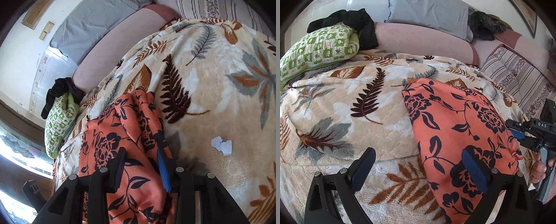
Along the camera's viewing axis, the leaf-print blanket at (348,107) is 19.7 cm out.
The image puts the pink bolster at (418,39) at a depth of 43.9 cm.
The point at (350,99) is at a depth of 21.3 cm.
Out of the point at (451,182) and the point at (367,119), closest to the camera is the point at (451,182).
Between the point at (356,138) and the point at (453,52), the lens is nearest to the point at (356,138).
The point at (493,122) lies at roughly 17.1 cm from the camera.
